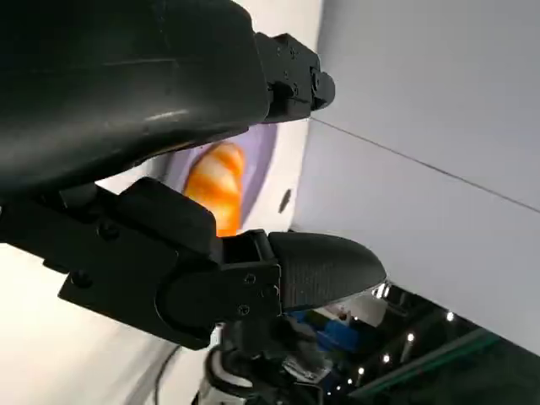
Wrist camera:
Tell me if the bun seen at <217, 180> is beyond 50 cm from the camera.
a) Yes
b) No
b)
Would you say point <135, 354> or point <307, 225> is farther from the camera?
a) point <135, 354>
b) point <307, 225>
b)
Let me know whether point <342, 169> is farther from the camera than 34 cm.
a) No
b) Yes
b)
How much distance separates the camera from point <17, 329>?
a) 6.6 cm
b) 11.2 cm
c) 3.9 cm
d) 19.0 cm
d)
Pick the farther one: point <467, 300> or point <439, 389>.
a) point <467, 300>
b) point <439, 389>
b)
